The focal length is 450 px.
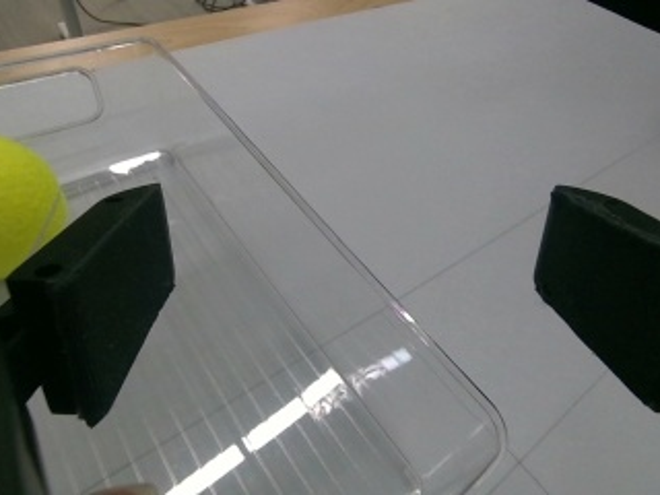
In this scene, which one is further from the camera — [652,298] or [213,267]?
[213,267]

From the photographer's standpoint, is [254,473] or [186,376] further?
[186,376]

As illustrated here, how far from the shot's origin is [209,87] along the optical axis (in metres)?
0.355

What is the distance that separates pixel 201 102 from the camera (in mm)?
214

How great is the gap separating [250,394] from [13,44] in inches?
74.38

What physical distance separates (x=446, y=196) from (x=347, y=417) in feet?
0.546

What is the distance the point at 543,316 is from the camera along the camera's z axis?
0.809ft

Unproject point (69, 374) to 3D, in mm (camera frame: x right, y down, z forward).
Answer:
(-40, 20, 68)

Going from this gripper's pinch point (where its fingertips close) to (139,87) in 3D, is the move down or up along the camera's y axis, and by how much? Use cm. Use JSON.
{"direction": "up", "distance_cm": 9.0}

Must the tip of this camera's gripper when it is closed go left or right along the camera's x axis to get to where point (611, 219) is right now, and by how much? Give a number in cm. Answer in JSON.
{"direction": "right", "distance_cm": 4.6}

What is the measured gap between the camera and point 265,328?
0.219 meters

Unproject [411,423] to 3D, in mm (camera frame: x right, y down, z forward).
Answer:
(36, 78, 198)

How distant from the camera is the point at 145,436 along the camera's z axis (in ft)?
0.591

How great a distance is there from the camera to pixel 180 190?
27.2cm

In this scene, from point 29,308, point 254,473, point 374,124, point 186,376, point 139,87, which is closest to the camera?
point 29,308

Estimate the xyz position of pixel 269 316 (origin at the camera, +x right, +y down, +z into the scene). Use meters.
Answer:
(-0.030, 0.035, 0.224)

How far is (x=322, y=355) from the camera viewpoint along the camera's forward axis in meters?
0.214

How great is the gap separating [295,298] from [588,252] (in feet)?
0.542

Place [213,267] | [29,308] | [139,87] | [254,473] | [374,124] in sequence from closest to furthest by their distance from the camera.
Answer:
[29,308], [254,473], [213,267], [139,87], [374,124]

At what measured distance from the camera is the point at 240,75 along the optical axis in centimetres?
37.2

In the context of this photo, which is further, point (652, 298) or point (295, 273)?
point (295, 273)

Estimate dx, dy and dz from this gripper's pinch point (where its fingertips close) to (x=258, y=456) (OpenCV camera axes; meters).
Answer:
(-0.033, 0.090, 0.073)

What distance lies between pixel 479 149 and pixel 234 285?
0.715 feet

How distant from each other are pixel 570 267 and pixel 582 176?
29.1cm

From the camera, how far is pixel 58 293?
0.211 ft

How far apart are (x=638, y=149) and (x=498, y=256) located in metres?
0.204

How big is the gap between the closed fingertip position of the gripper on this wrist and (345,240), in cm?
15.6
